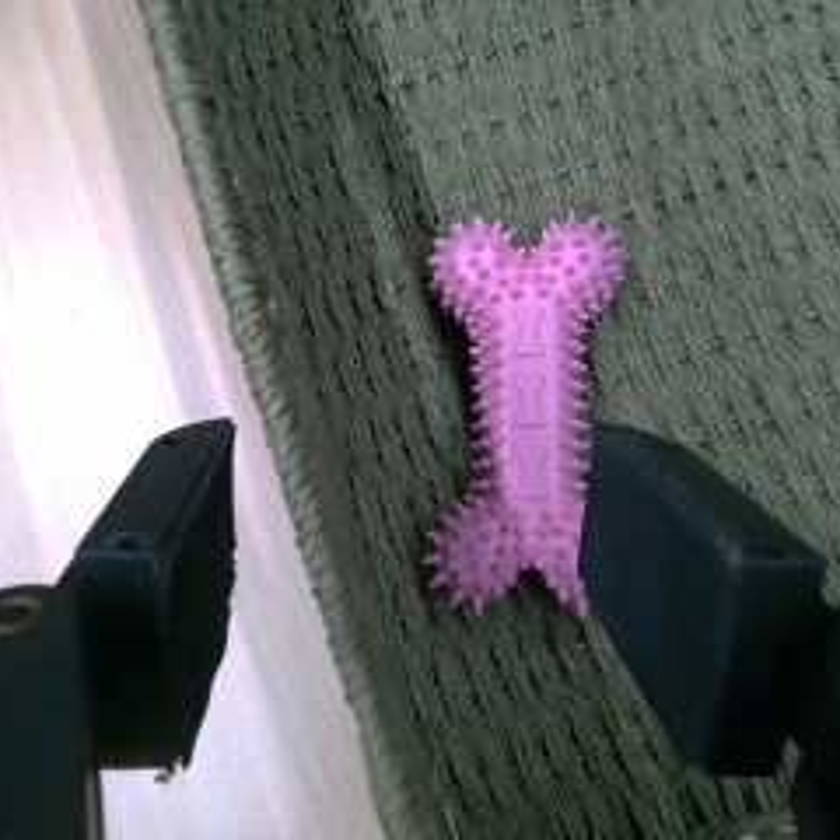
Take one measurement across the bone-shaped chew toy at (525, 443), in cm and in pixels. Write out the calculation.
Physical span ≈ 9.4 cm
Edges: (525, 246), (525, 568)
Apparent span = 568 - 246 = 322 px
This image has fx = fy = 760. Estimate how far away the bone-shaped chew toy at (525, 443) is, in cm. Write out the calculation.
Distance from the camera = focal length · physical span / apparent span = 760 · 9.4 / 322 = 22.2 cm
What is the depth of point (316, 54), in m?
0.276
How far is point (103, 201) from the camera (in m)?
0.282
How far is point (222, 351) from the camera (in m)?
0.266
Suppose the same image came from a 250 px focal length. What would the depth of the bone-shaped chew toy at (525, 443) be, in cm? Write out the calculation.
Distance from the camera = focal length · physical span / apparent span = 250 · 9.4 / 322 = 7.3 cm
